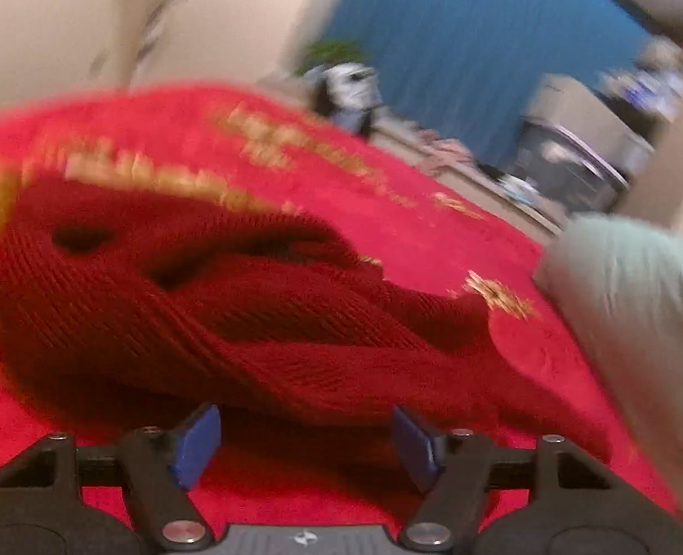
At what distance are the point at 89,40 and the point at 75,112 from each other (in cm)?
135.3

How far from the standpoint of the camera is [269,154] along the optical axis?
86.7cm

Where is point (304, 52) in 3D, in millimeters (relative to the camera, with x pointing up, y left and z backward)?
(1291, 190, -2139)

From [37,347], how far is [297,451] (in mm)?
183

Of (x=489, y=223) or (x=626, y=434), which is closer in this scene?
(x=626, y=434)

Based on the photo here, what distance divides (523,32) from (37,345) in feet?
9.408

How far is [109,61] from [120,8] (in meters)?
0.297

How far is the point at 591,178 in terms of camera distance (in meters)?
1.924

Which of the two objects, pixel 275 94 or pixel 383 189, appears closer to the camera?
pixel 383 189

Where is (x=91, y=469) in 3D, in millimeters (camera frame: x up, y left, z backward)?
(-43, 57, -75)

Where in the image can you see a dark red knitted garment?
(219, 317)

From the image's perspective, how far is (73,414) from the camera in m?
0.211

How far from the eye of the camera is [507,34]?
2.174m

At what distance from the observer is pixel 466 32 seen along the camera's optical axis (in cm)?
222.2

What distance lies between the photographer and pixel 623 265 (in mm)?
750

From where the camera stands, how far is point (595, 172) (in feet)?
6.240

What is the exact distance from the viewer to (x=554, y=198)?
2.040 metres
